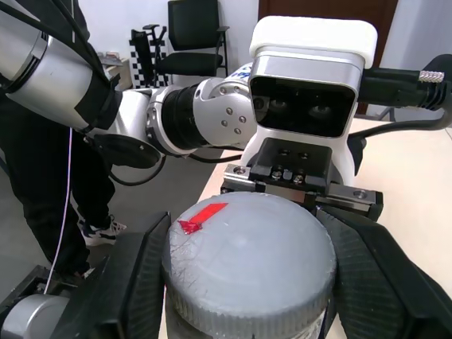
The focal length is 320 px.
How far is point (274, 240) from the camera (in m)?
0.085
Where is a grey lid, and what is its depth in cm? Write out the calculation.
Location: (251, 276)
Edge pixels: (164, 267), (335, 267)
Apparent span = 335 - 164 = 171 px
Physical span ≈ 4.4 cm
Depth = focal length × physical span / apparent span = 320 × 4.4 / 171 = 8.2 cm
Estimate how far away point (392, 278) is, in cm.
6.2
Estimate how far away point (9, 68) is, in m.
0.226
